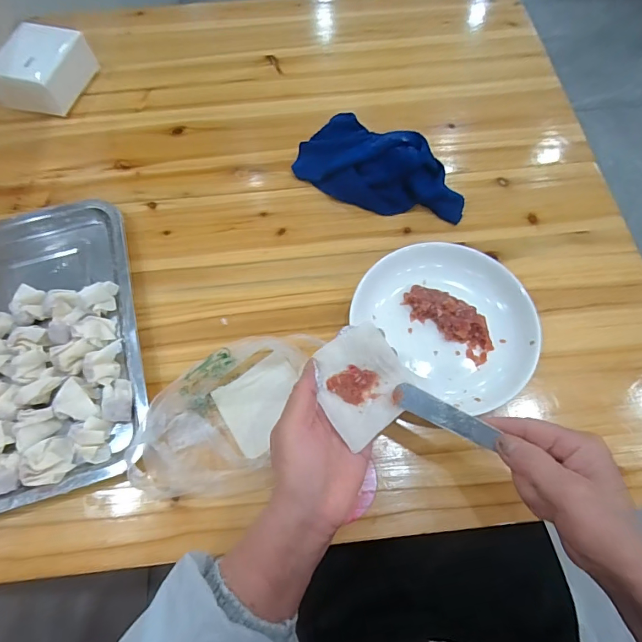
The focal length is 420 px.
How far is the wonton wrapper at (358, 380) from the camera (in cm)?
33.8
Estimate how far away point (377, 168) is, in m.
0.47
